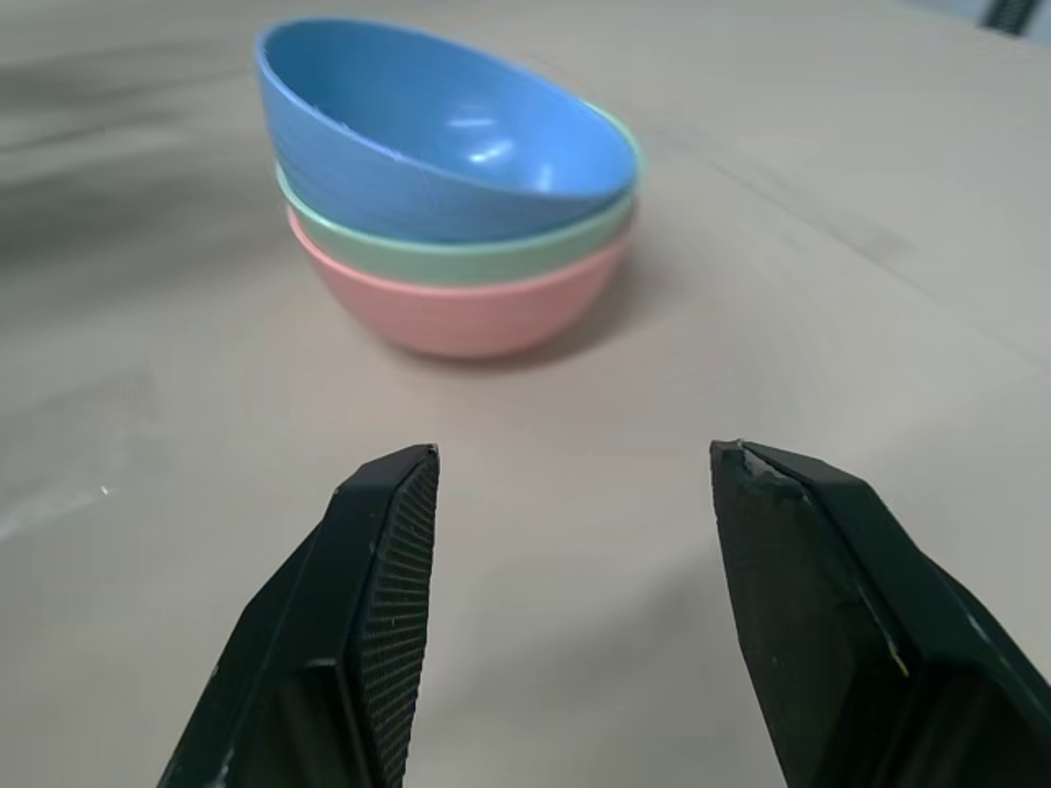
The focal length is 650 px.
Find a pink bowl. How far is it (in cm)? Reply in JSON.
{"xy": [486, 320], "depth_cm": 20.9}
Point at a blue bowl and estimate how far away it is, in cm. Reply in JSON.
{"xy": [516, 155], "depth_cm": 27.2}
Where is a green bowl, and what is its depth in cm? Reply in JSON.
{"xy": [523, 258], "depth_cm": 19.3}
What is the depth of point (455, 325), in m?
0.210
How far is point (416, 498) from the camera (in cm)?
8.3
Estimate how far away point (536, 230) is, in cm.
19.0
